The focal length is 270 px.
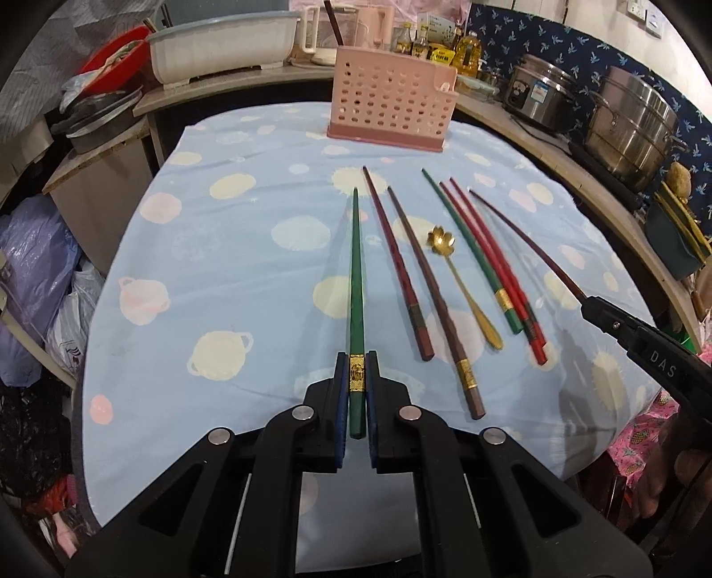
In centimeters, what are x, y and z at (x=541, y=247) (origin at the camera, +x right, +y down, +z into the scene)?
(21.7, -4.8, 26.5)

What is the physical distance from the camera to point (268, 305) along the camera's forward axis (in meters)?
0.176

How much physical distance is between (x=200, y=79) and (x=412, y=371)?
0.798 metres

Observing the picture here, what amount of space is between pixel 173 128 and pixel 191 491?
2.431 ft

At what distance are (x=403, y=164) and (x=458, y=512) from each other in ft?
1.183

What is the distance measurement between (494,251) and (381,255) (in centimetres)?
11.7

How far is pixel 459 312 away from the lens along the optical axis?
0.193m

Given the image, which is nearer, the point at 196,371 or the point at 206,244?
the point at 196,371

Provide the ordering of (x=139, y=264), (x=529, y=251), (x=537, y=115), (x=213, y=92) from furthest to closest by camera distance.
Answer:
(x=537, y=115), (x=213, y=92), (x=529, y=251), (x=139, y=264)

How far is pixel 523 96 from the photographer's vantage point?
61.7cm

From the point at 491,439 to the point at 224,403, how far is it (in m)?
0.135

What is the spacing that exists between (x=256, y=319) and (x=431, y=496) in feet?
0.494

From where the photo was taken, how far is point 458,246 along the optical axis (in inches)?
9.42

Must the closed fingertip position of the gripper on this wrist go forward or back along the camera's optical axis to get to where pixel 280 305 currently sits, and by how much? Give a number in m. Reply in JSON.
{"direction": "forward", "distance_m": 0.047}

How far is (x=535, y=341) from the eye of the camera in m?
0.179

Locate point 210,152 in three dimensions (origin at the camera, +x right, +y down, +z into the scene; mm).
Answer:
(-202, -189, 306)

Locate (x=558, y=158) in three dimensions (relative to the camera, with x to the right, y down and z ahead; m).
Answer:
(0.496, -0.321, 0.480)

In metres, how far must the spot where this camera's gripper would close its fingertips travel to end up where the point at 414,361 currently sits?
0.051

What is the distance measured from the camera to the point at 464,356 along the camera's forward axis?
0.166m

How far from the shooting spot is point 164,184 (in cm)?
24.1

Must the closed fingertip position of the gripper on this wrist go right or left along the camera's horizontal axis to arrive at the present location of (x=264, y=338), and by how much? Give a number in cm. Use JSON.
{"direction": "left", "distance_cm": 5.6}

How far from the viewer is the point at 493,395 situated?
0.153 m

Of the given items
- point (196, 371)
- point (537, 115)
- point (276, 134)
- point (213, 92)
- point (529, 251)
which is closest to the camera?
point (196, 371)

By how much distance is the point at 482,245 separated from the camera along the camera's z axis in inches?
9.57

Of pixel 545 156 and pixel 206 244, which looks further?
pixel 545 156

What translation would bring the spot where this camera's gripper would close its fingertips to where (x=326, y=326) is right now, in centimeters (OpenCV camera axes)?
(-1.9, -1.1, 4.2)

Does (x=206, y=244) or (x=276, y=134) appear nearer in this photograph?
(x=206, y=244)
